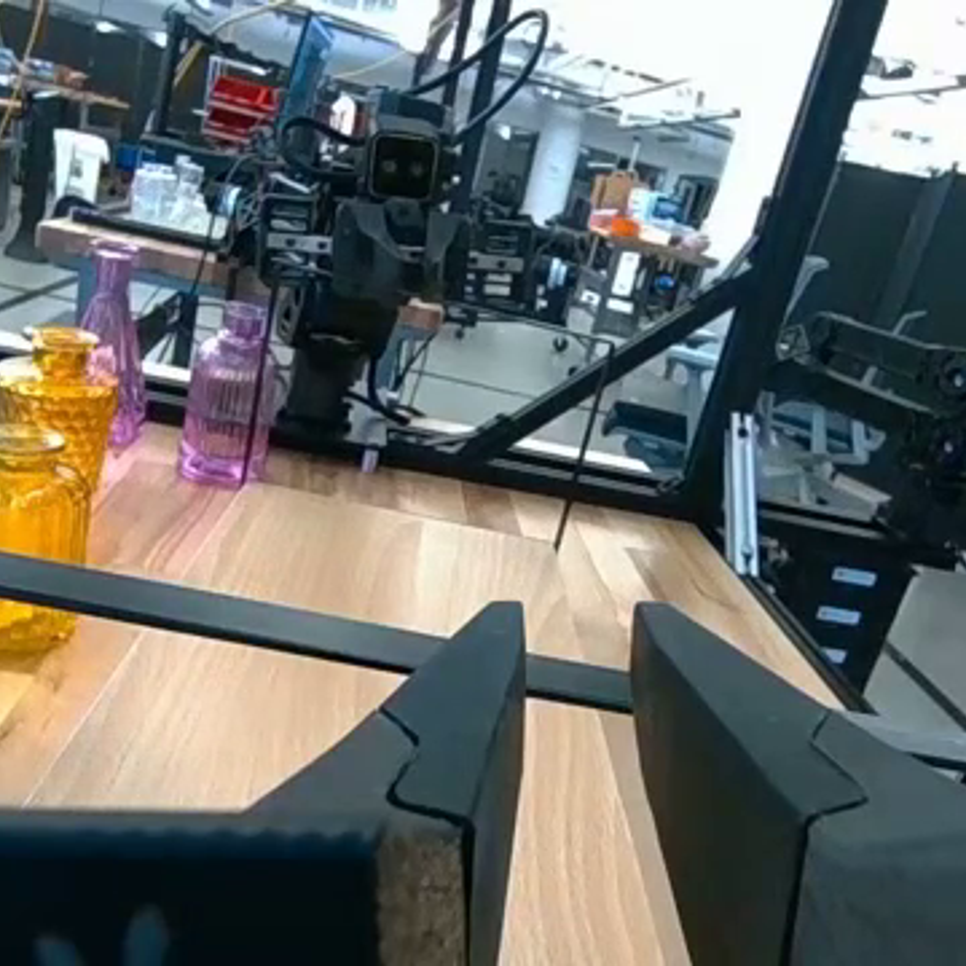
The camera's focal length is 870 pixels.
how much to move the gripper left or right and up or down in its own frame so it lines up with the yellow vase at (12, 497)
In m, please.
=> left: 0.227 m; down: 0.076 m
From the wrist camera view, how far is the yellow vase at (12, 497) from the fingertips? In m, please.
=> about 0.349 m
